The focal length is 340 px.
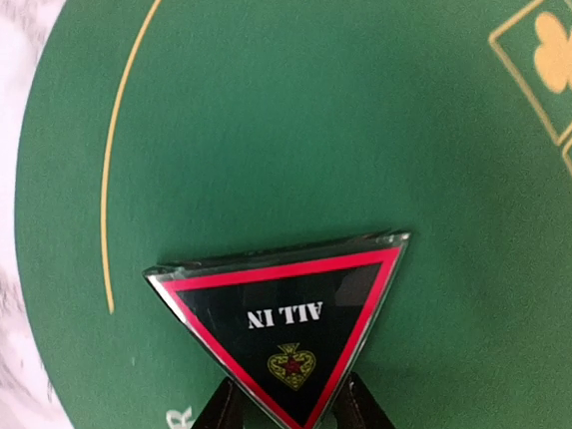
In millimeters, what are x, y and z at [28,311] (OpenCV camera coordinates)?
(-89, 33, 93)

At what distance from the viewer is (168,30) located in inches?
3.44

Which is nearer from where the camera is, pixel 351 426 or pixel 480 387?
pixel 351 426

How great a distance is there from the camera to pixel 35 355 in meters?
0.095

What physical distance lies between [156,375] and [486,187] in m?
0.116

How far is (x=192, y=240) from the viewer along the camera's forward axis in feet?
0.299

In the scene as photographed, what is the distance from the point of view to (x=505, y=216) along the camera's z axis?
0.298 feet

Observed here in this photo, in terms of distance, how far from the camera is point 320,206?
0.297ft

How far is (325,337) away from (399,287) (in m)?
0.025

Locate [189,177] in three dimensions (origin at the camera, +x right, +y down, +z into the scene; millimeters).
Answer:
(-26, -10, 90)

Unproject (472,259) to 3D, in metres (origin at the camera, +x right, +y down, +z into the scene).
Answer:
(0.056, 0.013, 0.092)

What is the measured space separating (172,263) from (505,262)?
3.93 inches

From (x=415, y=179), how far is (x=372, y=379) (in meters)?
0.061

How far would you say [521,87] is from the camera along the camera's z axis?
8.8 cm

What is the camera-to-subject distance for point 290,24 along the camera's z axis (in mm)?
87

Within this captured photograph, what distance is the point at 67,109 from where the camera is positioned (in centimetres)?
8.9

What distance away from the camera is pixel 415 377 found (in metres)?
0.094

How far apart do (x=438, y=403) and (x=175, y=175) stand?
10.9cm

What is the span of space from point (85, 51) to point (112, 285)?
7.4 centimetres

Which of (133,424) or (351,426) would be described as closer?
(351,426)
